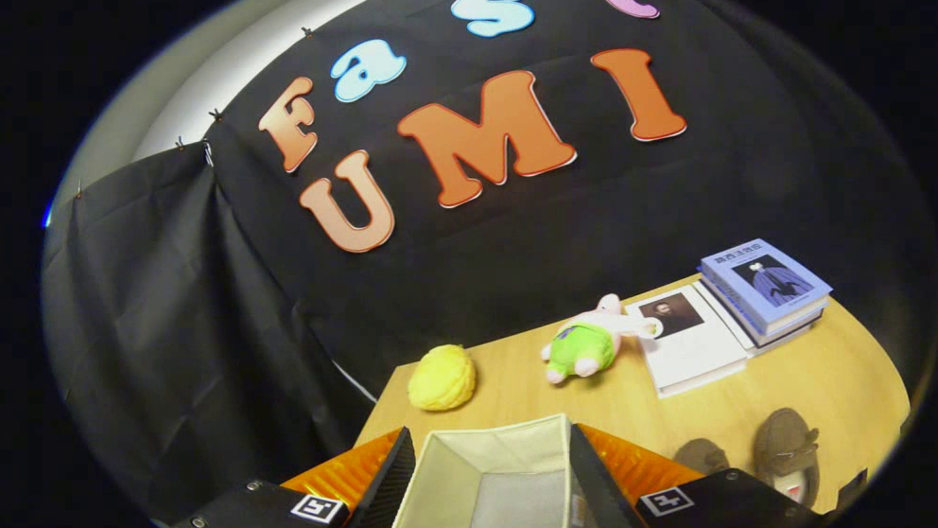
Hey, how wide's the yellow-green ball at pixel <445, 374>?
[A] 25.8 centimeters
[B] 13.7 centimeters
B
I'd like the distance from the camera to the yellow-green ball at pixel <445, 374>.
[A] 60.7 centimeters
[B] 27.9 centimeters
[C] 41.1 centimeters
A
Please report the distance between the lens and the white book at pixel <697, 353>.
[A] 41.0 centimeters
[B] 7.5 centimeters
[C] 13.2 centimeters
[D] 23.3 centimeters
A
